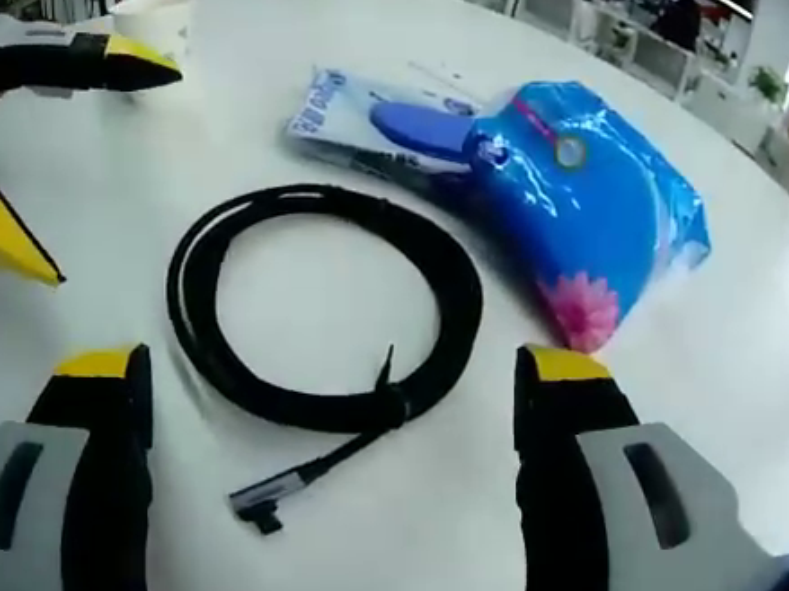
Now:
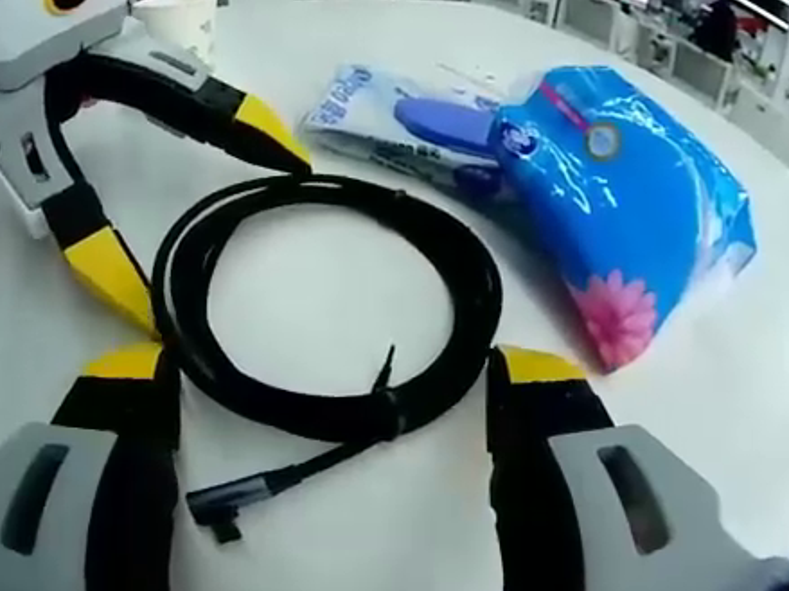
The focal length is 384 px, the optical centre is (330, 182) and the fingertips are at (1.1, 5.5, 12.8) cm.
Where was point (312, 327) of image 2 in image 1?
[313, 331]
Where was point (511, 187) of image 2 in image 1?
[484, 192]
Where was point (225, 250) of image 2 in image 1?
[224, 263]
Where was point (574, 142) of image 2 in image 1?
[543, 153]
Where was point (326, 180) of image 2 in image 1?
[310, 190]
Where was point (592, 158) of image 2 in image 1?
[559, 168]
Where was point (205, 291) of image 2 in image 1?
[213, 303]
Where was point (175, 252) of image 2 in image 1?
[180, 268]
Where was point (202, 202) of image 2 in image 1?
[199, 221]
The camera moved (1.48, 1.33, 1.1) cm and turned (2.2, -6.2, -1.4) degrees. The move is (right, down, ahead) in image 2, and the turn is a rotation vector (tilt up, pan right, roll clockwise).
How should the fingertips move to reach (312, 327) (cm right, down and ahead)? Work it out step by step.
Match in image 1: (313, 331)
Lens distortion: small
Corrected for the turn = (313, 331) rotated by (-2.2, 6.2, 1.4) degrees = (351, 348)
Parallax in x = 351 - 312 = 39 px
Pixels from centre = 351 - 330 = 21 px
Depth = (focal length · move right - pixels from centre · move ahead) / parallax = (384 · 1.48 - 21 · 1.1) / 39 = (568.32 - 23.1) / 39 = 545.22 / 39 = 14.0 cm
Right of the camera ≈ -0.7 cm
Down from the camera ≈ 5.6 cm
Offset = (right, down, depth) - fingertips = (-0.7, 5.6, 14.0) - (1.1, 5.5, 12.8) = (-1.8, 0.1, 1.2) cm
Between the fingers? maybe
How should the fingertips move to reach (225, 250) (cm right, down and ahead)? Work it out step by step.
Match in image 1: (224, 263)
Lens distortion: small
Corrected for the turn = (224, 263) rotated by (-2.2, 6.2, 1.4) degrees = (265, 274)
Parallax in x = 265 - 225 = 40 px
Pixels from centre = 265 - 330 = -65 px
Depth = (focal length · move right - pixels from centre · move ahead) / parallax = (384 · 1.48 - (-65) · 1.1) / 40 = (568.32 - (-71.5)) / 40 = 639.82 / 40 = 16.0 cm
Right of the camera = (x - centre x) · depth / focal length = (225 - 330) · 16.0 / 384 = -4.4 cm
Down from the camera = (y - centre y) · depth / focal length = (250 - 182) · 16.0 / 384 = 2.8 cm
Offset = (right, down, depth) - fingertips = (-4.4, 2.8, 16.0) - (1.1, 5.5, 12.8) = (-5.5, -2.7, 3.2) cm
Between the fingers? no
